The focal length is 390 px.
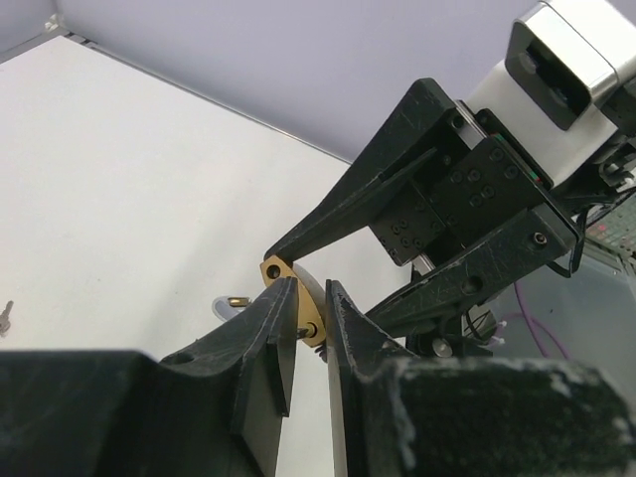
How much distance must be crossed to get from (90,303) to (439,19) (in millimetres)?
608

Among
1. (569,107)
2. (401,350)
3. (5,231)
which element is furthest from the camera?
(5,231)

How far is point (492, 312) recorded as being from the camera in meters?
0.62

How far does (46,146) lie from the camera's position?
0.52m

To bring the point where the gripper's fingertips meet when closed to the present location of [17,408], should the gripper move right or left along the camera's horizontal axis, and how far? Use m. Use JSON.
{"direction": "left", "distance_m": 0.021}

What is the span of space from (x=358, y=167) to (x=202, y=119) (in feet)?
1.79

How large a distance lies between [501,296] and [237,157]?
499mm

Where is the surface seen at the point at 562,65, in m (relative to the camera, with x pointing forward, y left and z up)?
(0.134, -0.084, 0.062)

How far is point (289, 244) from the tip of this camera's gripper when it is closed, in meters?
0.05

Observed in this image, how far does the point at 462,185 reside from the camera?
0.19 meters

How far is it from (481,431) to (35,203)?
0.56 metres

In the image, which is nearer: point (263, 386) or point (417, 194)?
point (263, 386)

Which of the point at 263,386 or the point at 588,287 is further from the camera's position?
the point at 588,287

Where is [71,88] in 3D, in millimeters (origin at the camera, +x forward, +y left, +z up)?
(597, 390, 238)

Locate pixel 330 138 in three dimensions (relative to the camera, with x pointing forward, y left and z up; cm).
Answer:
(77.0, -1.6, 20.5)

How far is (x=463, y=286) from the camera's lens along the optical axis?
0.587 ft

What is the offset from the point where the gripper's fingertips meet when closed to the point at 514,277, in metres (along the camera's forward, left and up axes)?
(0.019, -0.088, 0.001)

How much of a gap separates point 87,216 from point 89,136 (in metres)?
0.15

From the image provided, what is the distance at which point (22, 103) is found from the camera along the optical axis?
0.55 metres

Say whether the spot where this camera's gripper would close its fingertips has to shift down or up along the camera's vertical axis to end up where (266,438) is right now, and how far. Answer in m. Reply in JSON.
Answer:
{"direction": "down", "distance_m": 0.028}

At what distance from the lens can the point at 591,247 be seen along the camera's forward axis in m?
0.86

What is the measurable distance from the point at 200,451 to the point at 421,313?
15.0 centimetres

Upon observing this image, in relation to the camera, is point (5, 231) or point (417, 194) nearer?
point (417, 194)

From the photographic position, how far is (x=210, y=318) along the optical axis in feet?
1.48

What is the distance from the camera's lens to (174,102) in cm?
66.5

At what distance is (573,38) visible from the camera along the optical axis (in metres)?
0.13

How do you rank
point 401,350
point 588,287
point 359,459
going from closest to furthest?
point 359,459
point 401,350
point 588,287
